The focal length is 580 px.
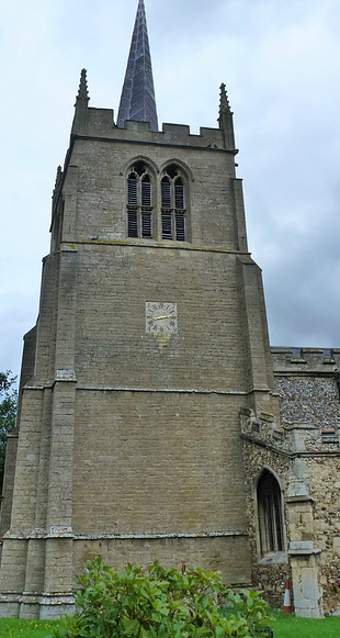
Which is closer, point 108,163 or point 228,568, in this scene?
point 228,568

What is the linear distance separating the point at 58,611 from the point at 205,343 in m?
8.24

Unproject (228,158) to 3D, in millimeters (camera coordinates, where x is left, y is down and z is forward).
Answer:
(-2124, -5798, 21010)

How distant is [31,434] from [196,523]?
507cm

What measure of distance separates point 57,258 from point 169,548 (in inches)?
371

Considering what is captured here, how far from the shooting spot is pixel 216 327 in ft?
59.7

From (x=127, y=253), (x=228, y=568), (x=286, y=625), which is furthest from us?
(x=127, y=253)

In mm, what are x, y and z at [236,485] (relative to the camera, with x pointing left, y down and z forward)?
(-1855, 4656, 16348)

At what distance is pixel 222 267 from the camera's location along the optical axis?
19072mm

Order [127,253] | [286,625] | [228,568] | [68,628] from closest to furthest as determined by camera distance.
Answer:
[68,628]
[286,625]
[228,568]
[127,253]

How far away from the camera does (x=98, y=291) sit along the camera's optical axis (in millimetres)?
17777

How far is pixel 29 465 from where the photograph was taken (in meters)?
15.6

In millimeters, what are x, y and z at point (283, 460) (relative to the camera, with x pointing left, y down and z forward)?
(-2762, 3440, 14212)

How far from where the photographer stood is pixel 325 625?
1107 cm

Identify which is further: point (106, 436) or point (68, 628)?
point (106, 436)

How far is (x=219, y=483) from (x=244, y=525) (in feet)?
4.16

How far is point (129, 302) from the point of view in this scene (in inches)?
703

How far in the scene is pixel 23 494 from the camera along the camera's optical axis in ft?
50.2

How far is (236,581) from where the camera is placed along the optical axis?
15341 mm

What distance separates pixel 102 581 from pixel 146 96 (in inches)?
917

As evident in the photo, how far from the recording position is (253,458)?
52.1 feet

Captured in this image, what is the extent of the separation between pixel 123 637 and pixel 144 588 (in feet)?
1.03

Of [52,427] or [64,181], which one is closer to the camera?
[52,427]
